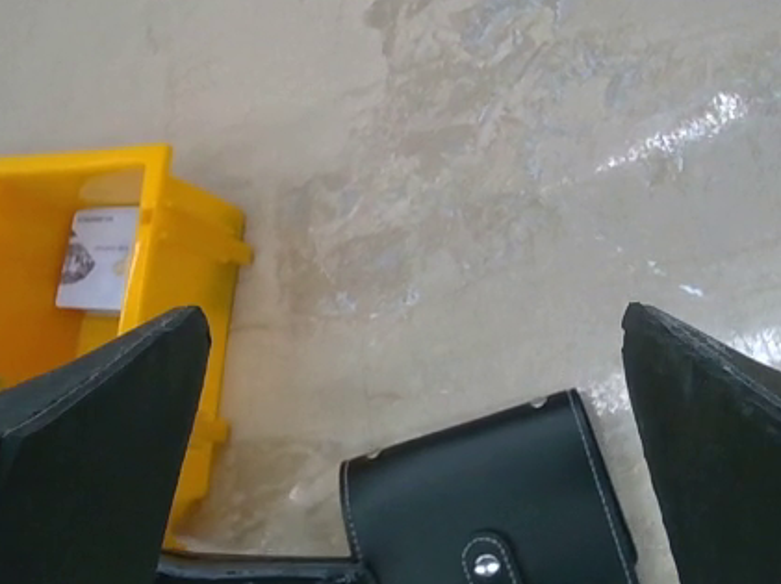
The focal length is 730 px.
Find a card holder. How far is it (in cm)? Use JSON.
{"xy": [486, 529], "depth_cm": 27.6}
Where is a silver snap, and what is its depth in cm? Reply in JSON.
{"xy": [486, 566], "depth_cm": 27.0}
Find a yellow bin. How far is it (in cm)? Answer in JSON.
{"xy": [4, 327], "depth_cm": 36.5}
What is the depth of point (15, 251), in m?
0.372
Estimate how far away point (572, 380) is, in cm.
30.5
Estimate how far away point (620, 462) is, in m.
0.290
